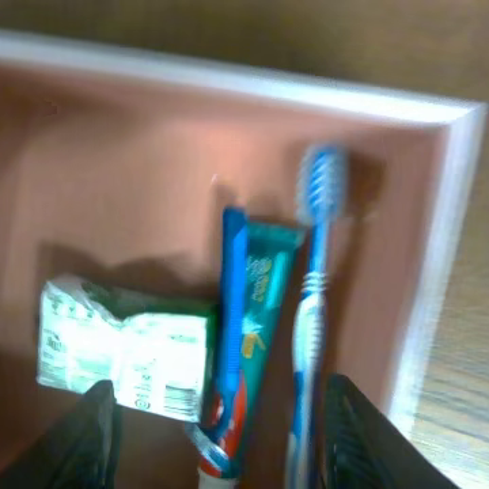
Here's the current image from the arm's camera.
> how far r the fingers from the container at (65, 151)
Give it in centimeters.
Roughly 18.4 centimeters.
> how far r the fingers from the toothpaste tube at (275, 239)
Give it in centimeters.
Roughly 12.9 centimeters.
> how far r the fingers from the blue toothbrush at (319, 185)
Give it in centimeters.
Roughly 13.3 centimeters.
